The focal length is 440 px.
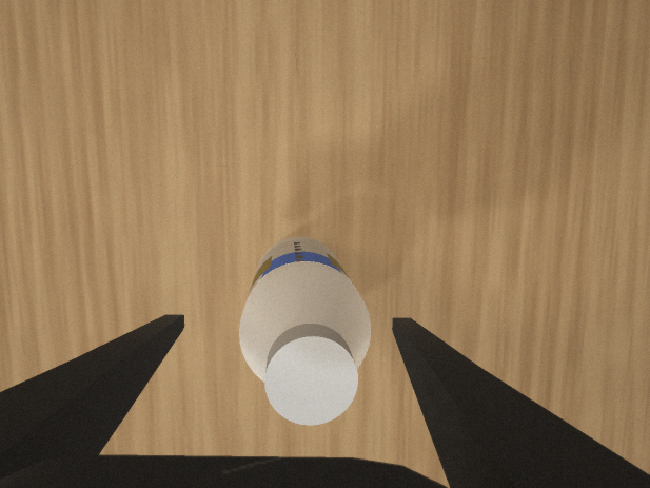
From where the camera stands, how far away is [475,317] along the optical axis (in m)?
0.305

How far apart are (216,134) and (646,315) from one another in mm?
320

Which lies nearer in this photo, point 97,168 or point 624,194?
point 97,168

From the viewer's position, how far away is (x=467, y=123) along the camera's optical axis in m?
0.286

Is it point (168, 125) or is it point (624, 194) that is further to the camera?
point (624, 194)

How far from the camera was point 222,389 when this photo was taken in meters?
0.297

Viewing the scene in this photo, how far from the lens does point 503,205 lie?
0.295 meters

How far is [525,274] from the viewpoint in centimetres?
30.3

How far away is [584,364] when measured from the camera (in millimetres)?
317

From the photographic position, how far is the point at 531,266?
0.994ft

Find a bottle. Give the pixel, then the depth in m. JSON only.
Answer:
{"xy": [309, 347], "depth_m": 0.140}

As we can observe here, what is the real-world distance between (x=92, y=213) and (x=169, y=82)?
9.3cm

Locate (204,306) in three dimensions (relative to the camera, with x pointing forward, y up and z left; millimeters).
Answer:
(288, -40, 78)

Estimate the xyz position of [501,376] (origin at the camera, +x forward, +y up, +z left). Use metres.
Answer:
(0.313, -0.093, -0.124)

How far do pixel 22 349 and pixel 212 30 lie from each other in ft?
0.765

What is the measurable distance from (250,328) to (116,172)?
6.23 inches

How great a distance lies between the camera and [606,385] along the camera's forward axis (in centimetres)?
32.1
